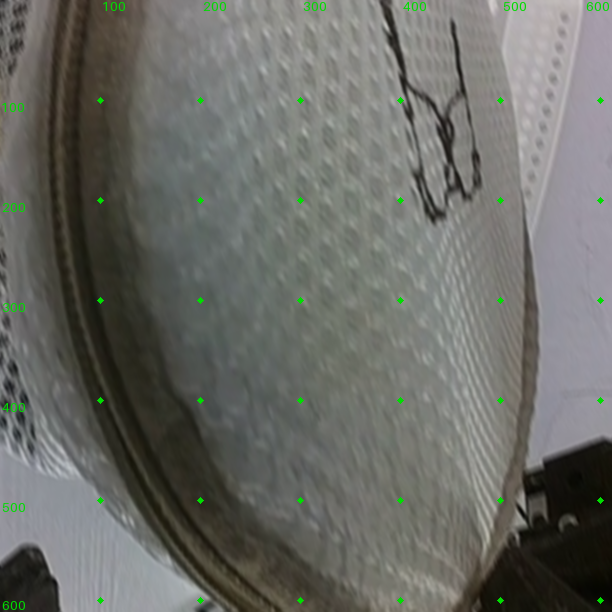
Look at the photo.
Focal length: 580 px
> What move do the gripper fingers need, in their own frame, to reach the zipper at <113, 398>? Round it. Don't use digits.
Left: one centimetre, up: six centimetres, back: two centimetres
